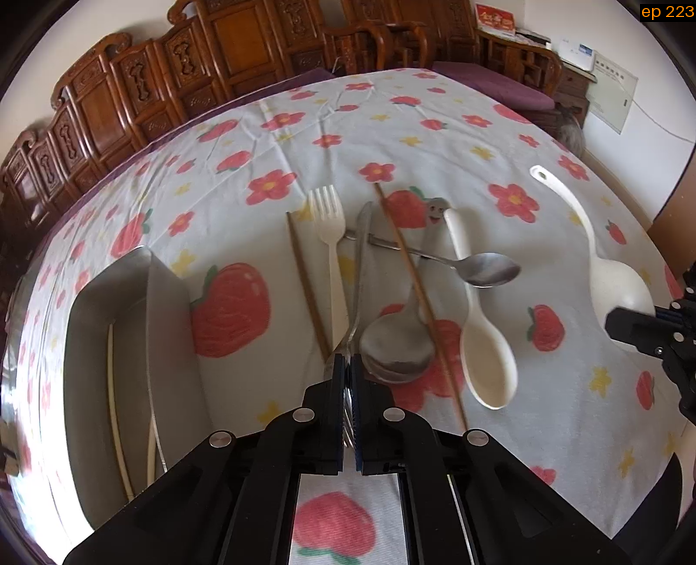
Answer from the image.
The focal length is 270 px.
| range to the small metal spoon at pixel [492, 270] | 0.158 meters |
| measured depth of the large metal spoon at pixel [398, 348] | 0.141 meters |
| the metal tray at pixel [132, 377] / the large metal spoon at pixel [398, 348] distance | 0.213 meters |
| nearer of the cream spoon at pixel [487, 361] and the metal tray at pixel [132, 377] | the cream spoon |
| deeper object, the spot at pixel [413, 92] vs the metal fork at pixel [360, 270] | the spot at pixel [413, 92] |
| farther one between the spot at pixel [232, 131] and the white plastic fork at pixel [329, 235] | the spot at pixel [232, 131] |
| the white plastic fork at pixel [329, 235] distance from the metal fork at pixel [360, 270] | 0.041 meters |
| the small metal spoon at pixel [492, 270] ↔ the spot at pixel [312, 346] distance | 0.128 meters |
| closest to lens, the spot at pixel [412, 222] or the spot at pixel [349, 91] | the spot at pixel [412, 222] |
